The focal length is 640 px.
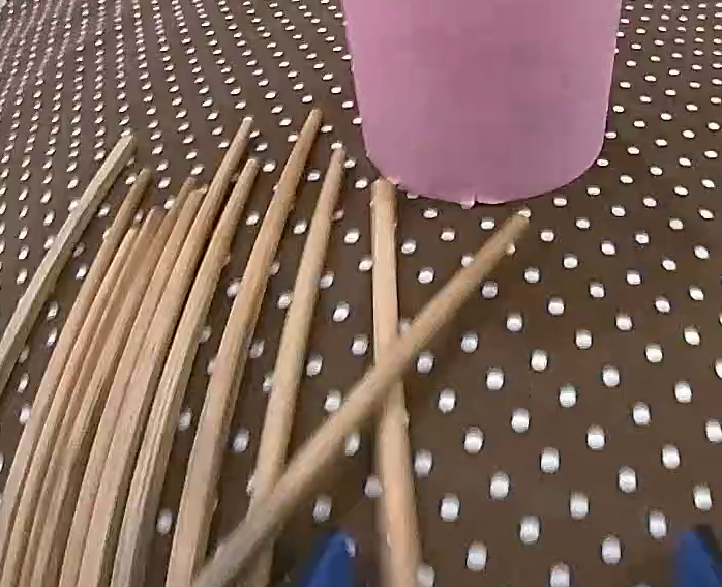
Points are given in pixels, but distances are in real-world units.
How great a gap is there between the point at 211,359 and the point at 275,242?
0.04 m

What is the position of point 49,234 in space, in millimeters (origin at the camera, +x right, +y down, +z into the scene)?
(-115, -24, 213)

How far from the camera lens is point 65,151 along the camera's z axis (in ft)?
0.81

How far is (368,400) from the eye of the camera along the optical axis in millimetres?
145

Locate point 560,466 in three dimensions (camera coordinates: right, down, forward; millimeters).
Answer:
(42, 37, 127)

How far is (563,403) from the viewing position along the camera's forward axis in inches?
5.43

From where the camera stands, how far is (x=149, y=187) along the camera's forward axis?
0.710 ft

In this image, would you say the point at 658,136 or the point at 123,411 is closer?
the point at 123,411

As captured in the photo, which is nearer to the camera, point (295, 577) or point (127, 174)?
point (295, 577)

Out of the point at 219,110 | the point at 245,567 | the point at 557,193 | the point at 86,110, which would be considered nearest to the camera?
the point at 245,567

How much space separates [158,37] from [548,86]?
9.10 inches

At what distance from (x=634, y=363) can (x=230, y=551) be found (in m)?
0.10

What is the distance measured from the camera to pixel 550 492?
124mm

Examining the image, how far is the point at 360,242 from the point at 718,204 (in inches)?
4.24

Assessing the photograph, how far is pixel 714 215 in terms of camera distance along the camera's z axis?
0.17m

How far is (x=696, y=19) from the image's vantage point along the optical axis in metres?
0.25

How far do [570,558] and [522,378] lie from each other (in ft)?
0.14

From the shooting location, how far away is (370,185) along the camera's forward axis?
7.73 inches

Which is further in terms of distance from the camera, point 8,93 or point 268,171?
point 8,93

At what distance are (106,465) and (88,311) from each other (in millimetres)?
56

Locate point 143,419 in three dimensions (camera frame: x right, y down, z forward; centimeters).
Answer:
(-5.5, 2.9, 15.1)

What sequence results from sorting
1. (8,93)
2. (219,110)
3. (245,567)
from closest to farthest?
(245,567) < (219,110) < (8,93)

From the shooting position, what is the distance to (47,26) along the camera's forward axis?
37.0 cm
